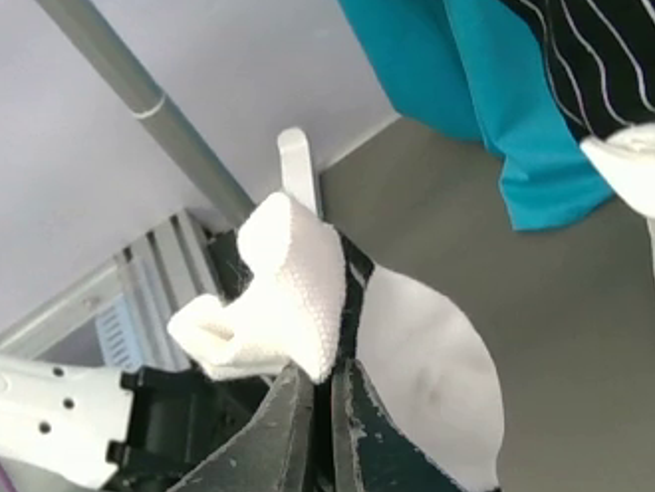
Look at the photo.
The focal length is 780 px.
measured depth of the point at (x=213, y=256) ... 76 centimeters
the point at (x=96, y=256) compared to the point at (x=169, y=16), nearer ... the point at (x=169, y=16)
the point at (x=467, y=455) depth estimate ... 15 centimeters
